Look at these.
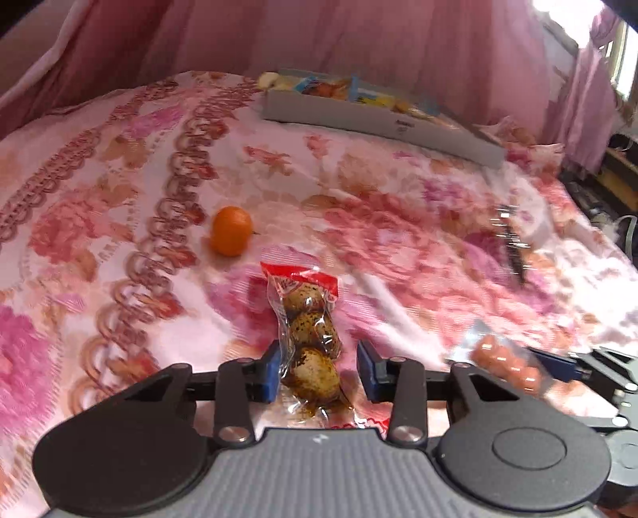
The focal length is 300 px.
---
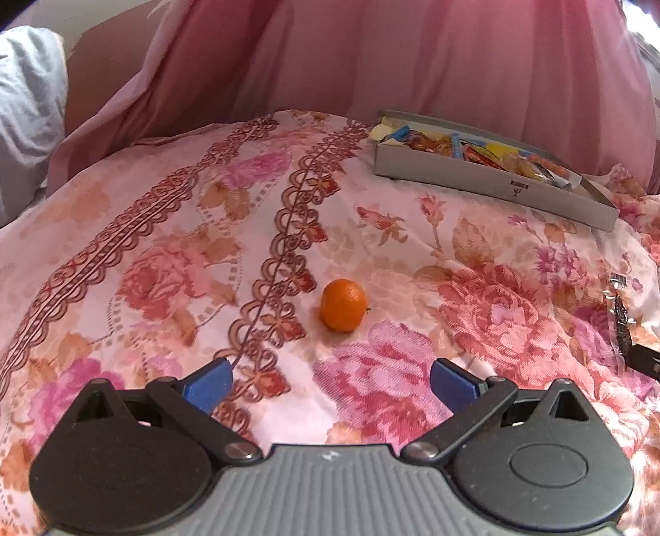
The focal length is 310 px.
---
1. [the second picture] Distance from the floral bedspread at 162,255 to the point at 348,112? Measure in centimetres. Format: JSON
{"estimate_cm": 51.9}
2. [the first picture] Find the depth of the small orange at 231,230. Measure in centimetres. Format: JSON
{"estimate_cm": 19.7}
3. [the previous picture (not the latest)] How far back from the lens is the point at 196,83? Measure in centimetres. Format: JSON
{"estimate_cm": 38.0}
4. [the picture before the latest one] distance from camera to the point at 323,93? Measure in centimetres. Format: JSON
{"estimate_cm": 31.1}
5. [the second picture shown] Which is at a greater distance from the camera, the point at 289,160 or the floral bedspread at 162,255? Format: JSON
{"estimate": "point at 289,160"}
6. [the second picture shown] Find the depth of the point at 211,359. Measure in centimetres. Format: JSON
{"estimate_cm": 17.3}
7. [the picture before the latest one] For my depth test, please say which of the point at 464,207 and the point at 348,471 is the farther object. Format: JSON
{"estimate": "point at 464,207"}
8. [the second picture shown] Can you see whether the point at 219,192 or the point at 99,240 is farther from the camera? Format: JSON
{"estimate": "point at 219,192"}
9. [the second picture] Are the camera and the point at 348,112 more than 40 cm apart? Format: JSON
{"estimate": true}
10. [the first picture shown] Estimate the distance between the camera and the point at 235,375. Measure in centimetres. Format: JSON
{"estimate_cm": 8.8}
